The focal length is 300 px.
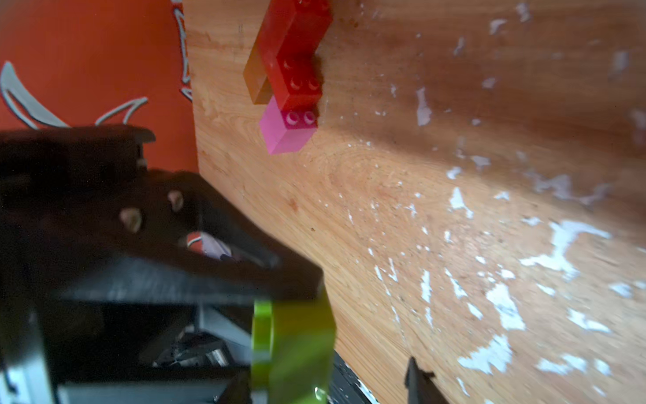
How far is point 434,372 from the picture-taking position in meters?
0.196

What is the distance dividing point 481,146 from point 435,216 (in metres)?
0.047

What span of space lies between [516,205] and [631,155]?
43 mm

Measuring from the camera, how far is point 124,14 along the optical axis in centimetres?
49.4

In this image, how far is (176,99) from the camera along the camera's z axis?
1.856 feet

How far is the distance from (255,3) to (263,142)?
127mm

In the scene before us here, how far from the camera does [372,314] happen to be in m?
0.241

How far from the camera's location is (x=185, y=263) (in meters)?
0.093

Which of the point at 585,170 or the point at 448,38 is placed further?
the point at 448,38

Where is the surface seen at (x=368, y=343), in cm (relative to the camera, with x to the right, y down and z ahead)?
(4.0, 11.5, 25.1)

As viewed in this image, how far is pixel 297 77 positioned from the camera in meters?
0.234

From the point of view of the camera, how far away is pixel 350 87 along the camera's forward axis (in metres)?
0.220

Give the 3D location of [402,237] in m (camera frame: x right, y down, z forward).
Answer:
(0.055, 0.023, 0.202)

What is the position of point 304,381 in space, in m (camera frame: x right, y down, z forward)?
(-0.006, 0.054, 0.092)

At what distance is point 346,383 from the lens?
294 millimetres

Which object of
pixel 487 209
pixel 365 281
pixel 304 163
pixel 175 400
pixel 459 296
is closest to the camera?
pixel 175 400

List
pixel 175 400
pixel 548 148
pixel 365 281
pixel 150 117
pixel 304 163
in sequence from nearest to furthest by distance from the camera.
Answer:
pixel 175 400, pixel 548 148, pixel 365 281, pixel 304 163, pixel 150 117

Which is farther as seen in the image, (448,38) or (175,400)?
(448,38)

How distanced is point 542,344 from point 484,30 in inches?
5.67

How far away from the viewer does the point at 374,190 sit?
21.6 cm

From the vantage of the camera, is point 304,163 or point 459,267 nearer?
point 459,267

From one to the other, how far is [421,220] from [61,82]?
58.3cm

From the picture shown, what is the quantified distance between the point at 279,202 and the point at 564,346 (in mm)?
272
